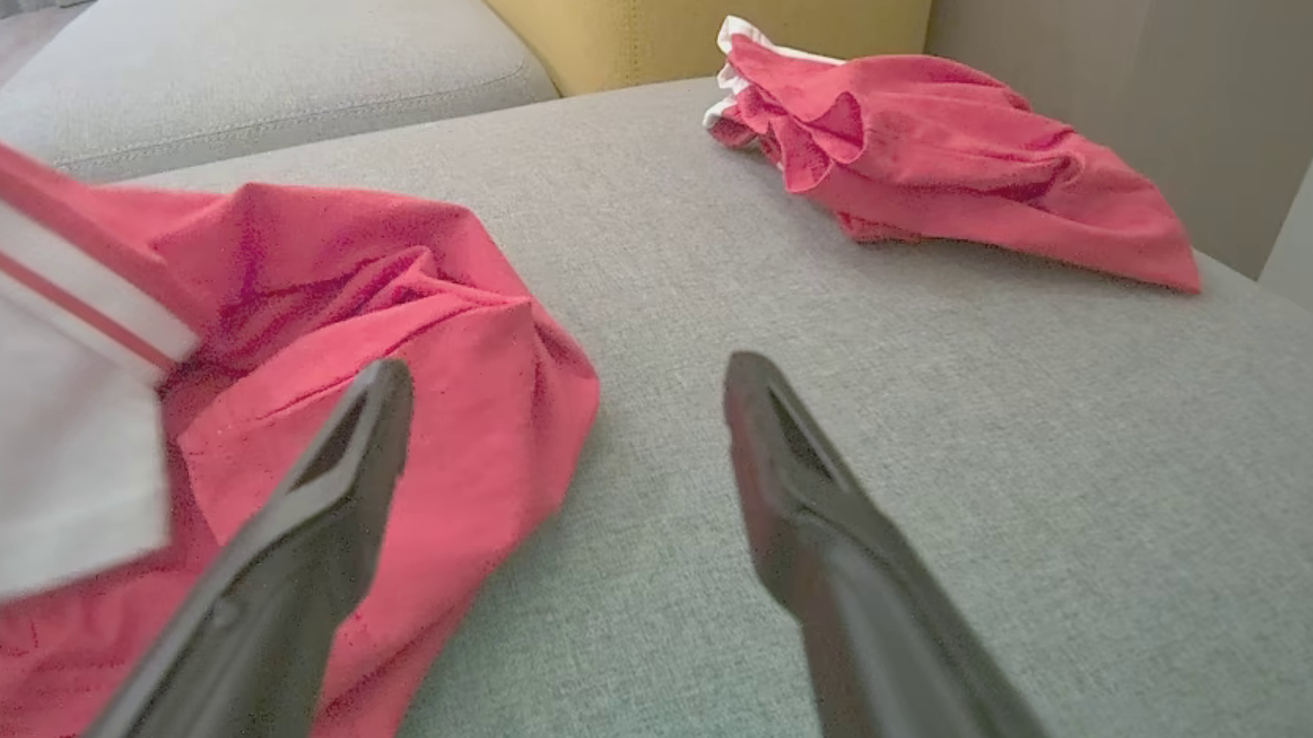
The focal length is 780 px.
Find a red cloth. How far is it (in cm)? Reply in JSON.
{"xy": [909, 143], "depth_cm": 27.4}
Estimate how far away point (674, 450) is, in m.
0.227
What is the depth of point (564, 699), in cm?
17.4
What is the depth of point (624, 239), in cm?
32.2
